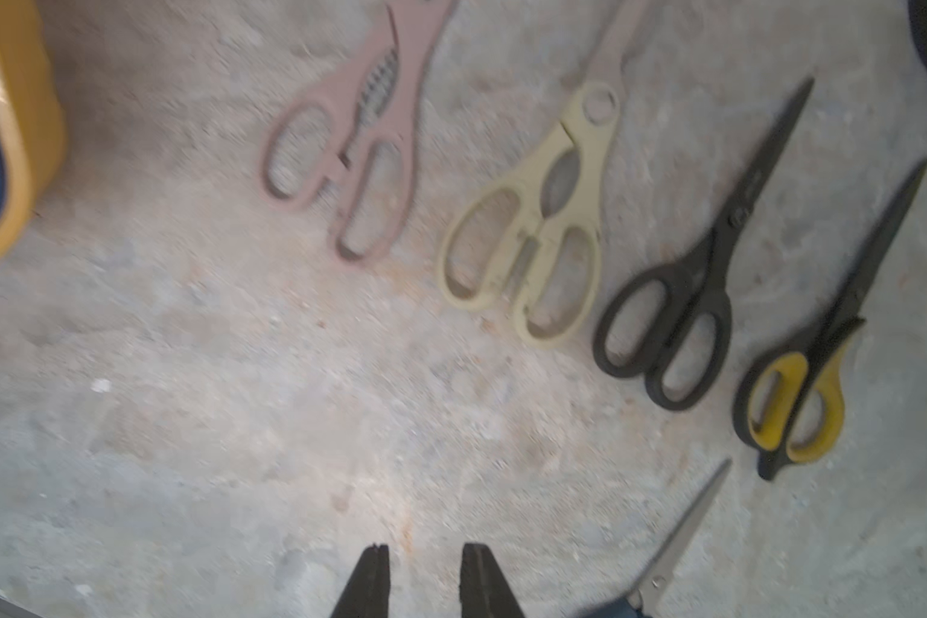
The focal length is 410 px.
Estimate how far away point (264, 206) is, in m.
0.206
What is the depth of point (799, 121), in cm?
21.9
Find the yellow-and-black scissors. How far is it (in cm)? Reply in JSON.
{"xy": [802, 363], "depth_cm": 22.4}
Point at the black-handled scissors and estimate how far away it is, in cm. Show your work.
Location: (693, 277)
Endpoints: (642, 373), (797, 123)
Apparent size = √((797 - 642)² + (373 - 123)²) = 294 px
Physical size ≈ 14.9 cm
Depth = focal length · physical size / apparent size = 410 · 14.9 / 294 = 20.8 cm
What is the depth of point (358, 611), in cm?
7.1
